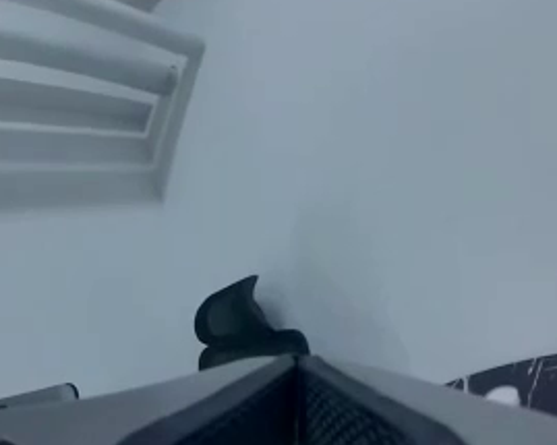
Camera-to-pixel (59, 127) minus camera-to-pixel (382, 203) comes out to 0.349m.
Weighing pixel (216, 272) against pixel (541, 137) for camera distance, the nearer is pixel (541, 137).
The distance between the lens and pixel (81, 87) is 1.104m.
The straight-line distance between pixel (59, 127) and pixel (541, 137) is 1.599m.
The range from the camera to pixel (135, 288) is 1.131m.
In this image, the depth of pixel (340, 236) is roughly 0.843m.
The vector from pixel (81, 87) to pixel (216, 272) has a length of 0.929m.
